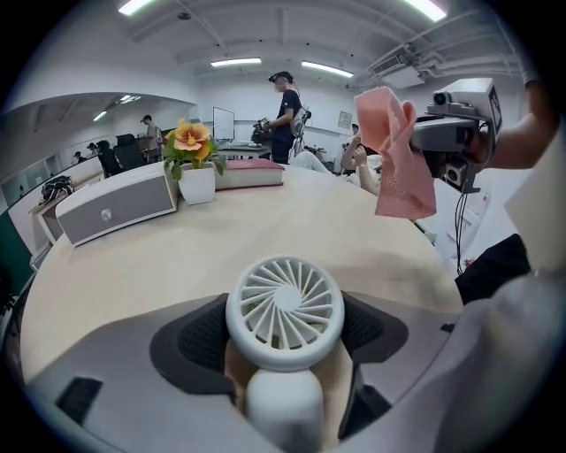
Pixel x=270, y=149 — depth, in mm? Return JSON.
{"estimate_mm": 1783}
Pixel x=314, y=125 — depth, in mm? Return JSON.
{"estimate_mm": 3644}
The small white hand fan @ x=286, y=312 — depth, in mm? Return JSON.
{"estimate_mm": 93}
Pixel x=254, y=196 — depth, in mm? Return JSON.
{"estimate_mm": 288}
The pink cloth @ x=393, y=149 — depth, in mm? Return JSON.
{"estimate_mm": 72}
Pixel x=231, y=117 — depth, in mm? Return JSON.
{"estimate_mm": 3364}
